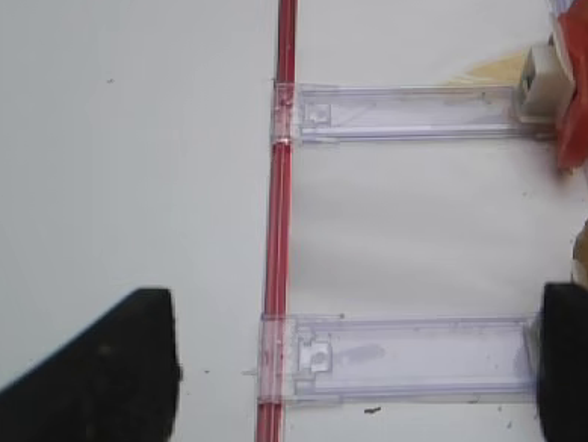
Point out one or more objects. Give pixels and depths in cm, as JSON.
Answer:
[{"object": "table", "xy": [65, 65], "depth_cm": 43.2}]

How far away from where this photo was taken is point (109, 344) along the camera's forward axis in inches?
3.89

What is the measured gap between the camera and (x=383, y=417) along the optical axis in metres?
0.323

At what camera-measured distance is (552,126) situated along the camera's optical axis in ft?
1.247

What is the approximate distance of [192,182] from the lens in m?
0.387

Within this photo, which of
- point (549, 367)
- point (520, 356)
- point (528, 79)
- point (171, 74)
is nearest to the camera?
point (549, 367)

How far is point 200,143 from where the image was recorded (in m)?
0.398

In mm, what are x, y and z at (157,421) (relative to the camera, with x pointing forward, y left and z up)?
(114, 20, -29)

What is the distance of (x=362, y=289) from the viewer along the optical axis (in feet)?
1.151

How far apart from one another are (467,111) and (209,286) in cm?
16.6

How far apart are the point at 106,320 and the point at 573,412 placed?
0.218 feet

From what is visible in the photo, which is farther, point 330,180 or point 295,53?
point 295,53

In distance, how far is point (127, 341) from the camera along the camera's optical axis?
100 millimetres

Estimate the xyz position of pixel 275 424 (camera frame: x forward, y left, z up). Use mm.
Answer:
(325, 7, -86)

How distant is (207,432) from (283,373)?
3.9 centimetres

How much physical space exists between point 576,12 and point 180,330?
0.851ft

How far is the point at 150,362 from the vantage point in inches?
4.26

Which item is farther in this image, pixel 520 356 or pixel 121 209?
pixel 121 209
